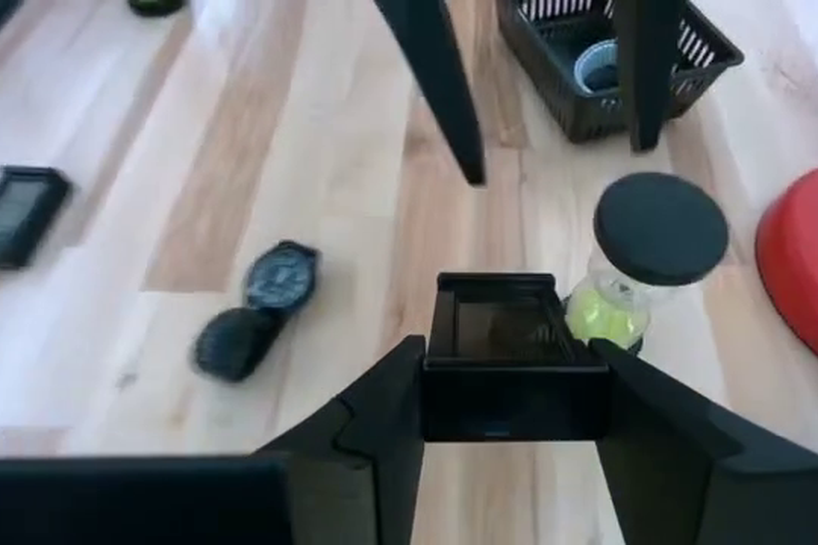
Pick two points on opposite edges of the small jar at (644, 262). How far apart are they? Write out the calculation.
Physical size ~ 3.5 cm
Opposite edges: (595, 248), (698, 279)
Apparent size = sqrt((698 - 595)**2 + (279 - 248)**2) = 108 px
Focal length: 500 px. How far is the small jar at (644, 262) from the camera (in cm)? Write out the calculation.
Distance = focal length * physical size / apparent size = 500 * 3.5 / 108 = 16.2 cm
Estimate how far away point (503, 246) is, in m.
0.286
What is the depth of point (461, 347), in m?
0.105
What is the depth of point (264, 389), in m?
0.240
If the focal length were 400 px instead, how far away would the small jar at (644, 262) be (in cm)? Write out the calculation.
Distance = focal length * physical size / apparent size = 400 * 3.5 / 108 = 13.0 cm
